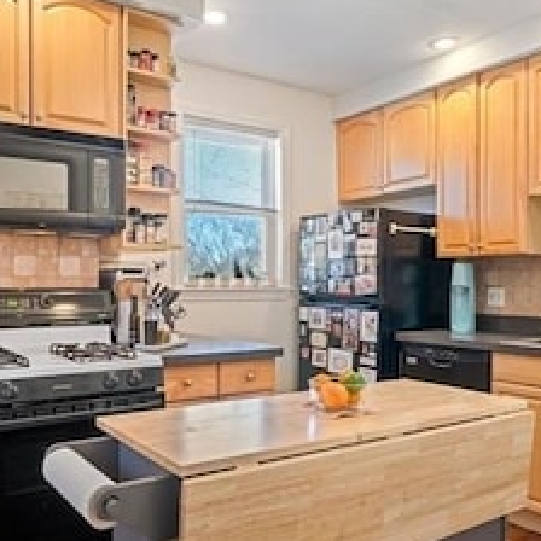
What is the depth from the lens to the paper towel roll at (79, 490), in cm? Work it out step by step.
Edge pixels: (95, 438), (95, 530)
Physical span across the line of sight: about 18.4 cm
Apparent span = 530 - 438 = 92 px
Focal length: about 640 px
Distance from the camera = focal length * physical span / apparent span = 640 * 18.4 / 92 = 128.0 cm
